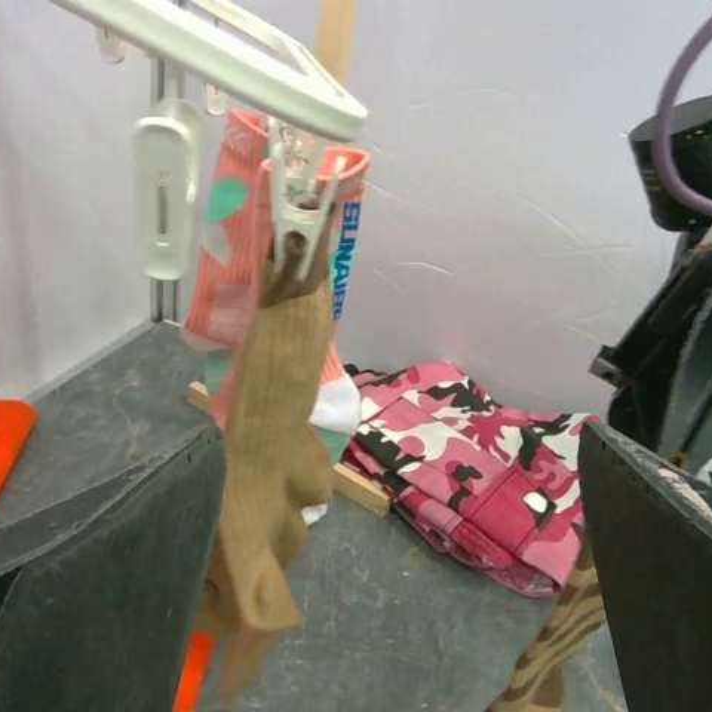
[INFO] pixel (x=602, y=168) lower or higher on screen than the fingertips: higher
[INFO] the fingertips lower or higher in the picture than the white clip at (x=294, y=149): lower
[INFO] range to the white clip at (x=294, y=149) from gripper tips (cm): 13
